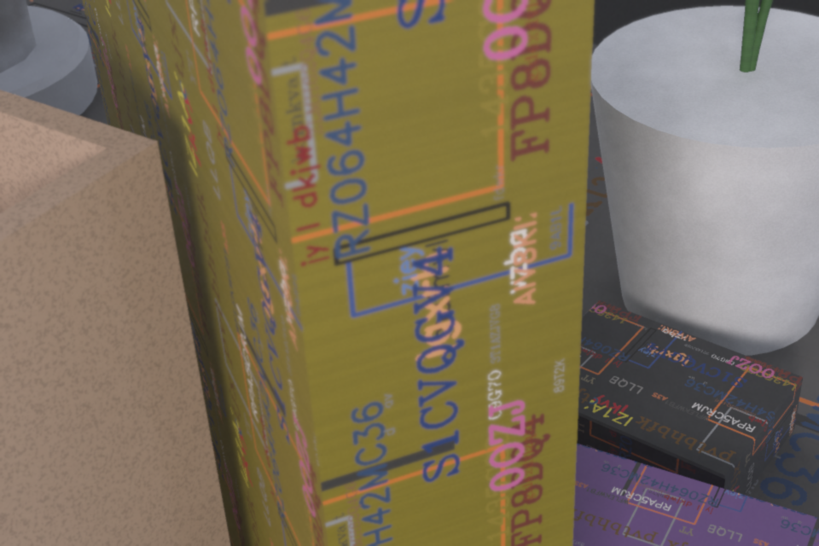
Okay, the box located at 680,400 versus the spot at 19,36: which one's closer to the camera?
The box located at 680,400.

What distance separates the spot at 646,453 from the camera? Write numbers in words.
Forty-six centimetres.

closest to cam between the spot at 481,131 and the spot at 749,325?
The spot at 481,131.

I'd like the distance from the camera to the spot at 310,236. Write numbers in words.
Twenty centimetres.

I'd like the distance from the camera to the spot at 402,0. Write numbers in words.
Nineteen centimetres.

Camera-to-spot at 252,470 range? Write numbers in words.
Thirty-two centimetres.

